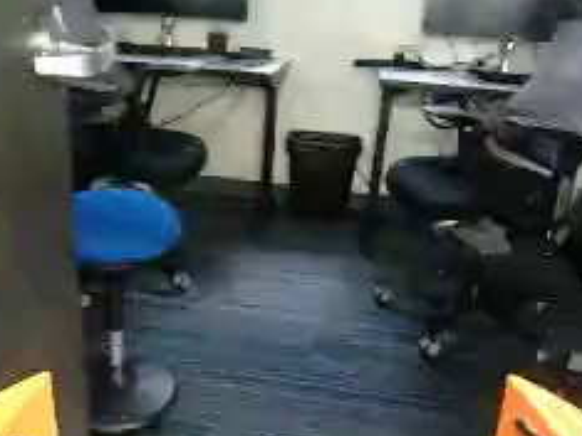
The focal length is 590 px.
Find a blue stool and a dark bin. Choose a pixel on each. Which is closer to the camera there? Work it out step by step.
Blue stool: pixel (127, 229), depth ≈ 132.5 cm
Dark bin: pixel (325, 157), depth ≈ 289.4 cm
Depths: 132.5 < 289.4
Answer: blue stool
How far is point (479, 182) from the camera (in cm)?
190.3
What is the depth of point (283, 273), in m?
2.428
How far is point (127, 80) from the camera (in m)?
2.287
